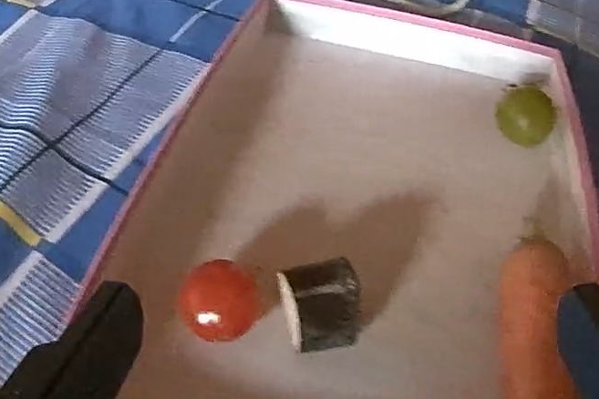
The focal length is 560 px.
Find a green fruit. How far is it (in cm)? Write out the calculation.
Pixel: (525, 115)
Endpoints: (502, 97), (551, 133)
Apparent size = √((551 − 502)² + (133 − 97)²) = 61 px
Physical size ≈ 3.3 cm
Depth = focal length × physical size ÷ apparent size = 560 × 3.3 ÷ 61 = 30.3 cm
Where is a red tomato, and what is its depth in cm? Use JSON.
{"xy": [219, 299], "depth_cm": 18.7}
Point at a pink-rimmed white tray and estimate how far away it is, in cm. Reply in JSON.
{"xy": [372, 149], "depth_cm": 28.7}
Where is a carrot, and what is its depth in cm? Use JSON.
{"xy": [540, 367], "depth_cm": 17.9}
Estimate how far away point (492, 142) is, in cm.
30.0
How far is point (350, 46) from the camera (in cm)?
35.4
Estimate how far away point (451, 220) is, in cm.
25.5
